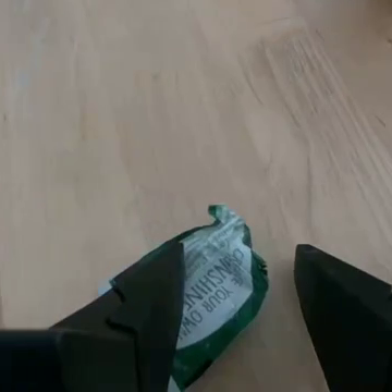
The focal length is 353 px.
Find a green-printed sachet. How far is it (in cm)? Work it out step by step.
Pixel: (219, 278)
Edge pixels: (220, 352), (222, 204)
Apparent size = √((222 − 220)² + (352 − 204)²) = 148 px
Physical size ≈ 4.4 cm
Depth = focal length × physical size / apparent size = 353 × 4.4 / 148 = 10.5 cm
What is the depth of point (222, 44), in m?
0.149
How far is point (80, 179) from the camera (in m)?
0.121
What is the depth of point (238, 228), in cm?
10.3
